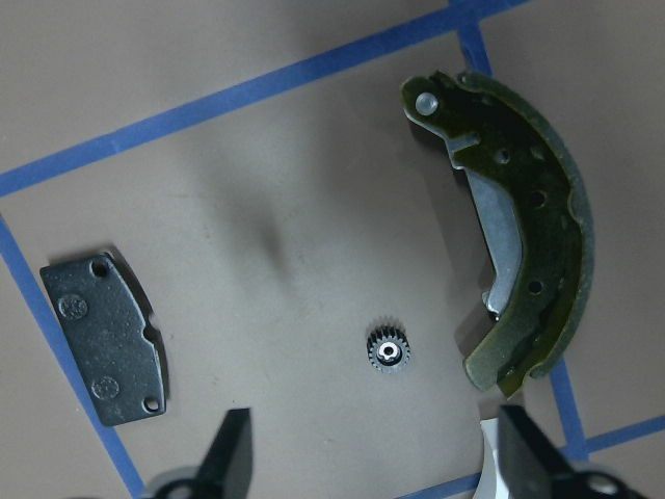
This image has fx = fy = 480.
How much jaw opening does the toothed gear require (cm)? 2.1
